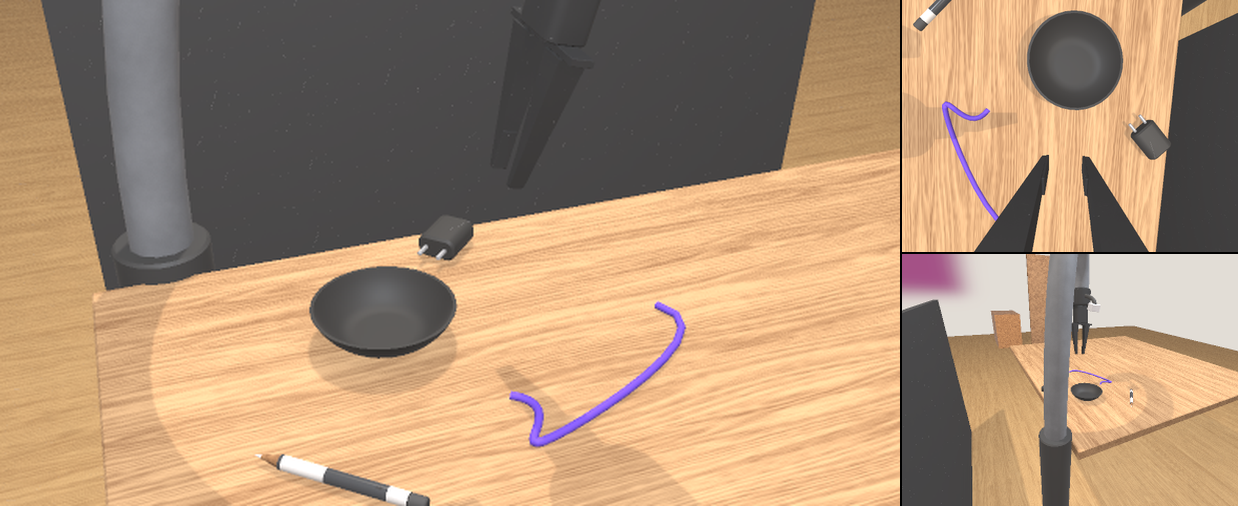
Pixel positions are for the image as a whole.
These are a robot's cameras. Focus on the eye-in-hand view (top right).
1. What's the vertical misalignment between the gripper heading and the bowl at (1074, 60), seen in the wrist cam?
It's 71 millimetres up.
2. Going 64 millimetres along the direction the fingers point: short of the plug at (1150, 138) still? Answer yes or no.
Yes.
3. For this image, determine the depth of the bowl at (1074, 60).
Its depth is about 293 millimetres.
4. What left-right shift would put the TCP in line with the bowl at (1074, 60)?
About 11 millimetres to the right.
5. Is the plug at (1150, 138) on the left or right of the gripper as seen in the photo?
Looks like right.
